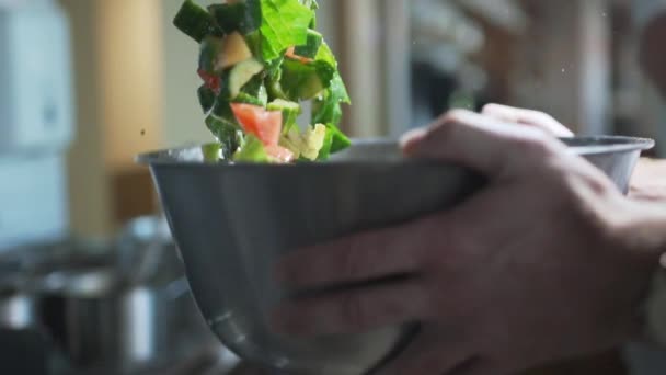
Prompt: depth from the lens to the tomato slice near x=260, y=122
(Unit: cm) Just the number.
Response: 69.1

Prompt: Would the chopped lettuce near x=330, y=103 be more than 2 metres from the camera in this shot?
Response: No.

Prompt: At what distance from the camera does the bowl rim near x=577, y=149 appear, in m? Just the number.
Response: 0.642

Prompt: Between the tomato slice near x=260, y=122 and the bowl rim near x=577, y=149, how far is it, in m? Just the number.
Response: 0.159

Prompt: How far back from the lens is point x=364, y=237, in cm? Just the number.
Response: 61.9

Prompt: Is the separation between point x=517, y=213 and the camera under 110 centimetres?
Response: Yes.

